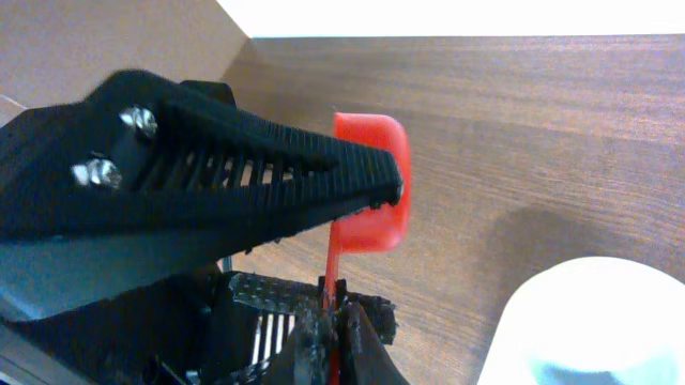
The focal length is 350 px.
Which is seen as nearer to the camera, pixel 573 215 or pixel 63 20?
pixel 573 215

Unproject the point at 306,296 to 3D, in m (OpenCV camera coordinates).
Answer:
(-0.014, 0.043, 0.143)

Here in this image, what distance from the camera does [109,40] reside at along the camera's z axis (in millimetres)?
652

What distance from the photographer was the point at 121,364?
8.8cm

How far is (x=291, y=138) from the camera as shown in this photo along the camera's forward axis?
90mm

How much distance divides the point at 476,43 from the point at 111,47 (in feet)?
2.160

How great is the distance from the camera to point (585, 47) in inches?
17.21

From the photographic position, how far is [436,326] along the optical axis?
1.219 ft

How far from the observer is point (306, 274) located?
0.476m

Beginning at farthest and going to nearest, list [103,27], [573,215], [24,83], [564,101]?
[103,27]
[24,83]
[564,101]
[573,215]

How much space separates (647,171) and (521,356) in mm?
228

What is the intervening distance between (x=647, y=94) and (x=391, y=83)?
1.062ft

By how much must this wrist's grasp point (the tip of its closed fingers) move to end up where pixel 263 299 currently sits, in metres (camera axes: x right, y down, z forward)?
(-0.032, 0.011, 0.051)

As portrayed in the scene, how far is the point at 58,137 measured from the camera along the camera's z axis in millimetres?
69

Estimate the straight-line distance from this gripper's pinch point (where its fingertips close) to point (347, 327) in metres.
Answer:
0.021

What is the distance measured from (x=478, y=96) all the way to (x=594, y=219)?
0.708 ft

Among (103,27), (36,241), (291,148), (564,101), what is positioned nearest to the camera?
(36,241)

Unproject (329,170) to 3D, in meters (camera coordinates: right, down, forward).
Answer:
(-0.003, -0.005, 0.085)

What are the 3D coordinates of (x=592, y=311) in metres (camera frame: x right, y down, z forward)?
(0.208, 0.098, 0.282)

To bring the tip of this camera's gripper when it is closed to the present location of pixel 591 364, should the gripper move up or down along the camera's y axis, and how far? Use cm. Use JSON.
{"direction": "down", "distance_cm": 10.0}

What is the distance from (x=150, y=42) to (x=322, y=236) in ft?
1.838

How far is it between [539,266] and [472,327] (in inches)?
3.65

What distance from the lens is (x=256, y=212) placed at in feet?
0.227

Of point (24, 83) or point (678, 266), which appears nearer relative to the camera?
point (678, 266)

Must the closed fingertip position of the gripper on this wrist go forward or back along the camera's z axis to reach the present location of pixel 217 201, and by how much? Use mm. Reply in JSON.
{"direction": "back", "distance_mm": 26}

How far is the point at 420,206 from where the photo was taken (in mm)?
443
